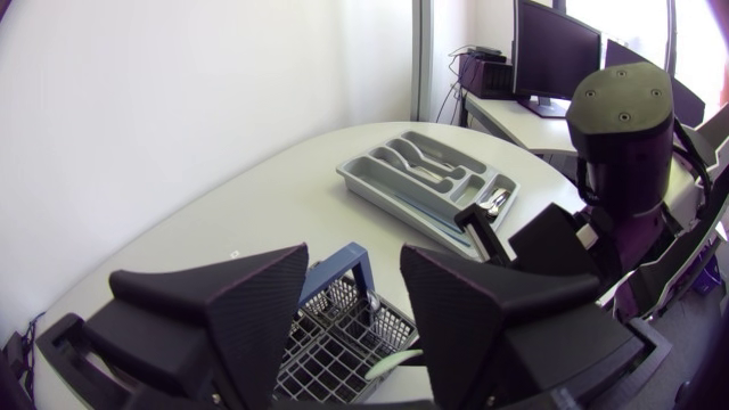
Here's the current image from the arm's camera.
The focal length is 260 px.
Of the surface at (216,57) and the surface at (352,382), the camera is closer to the surface at (352,382).
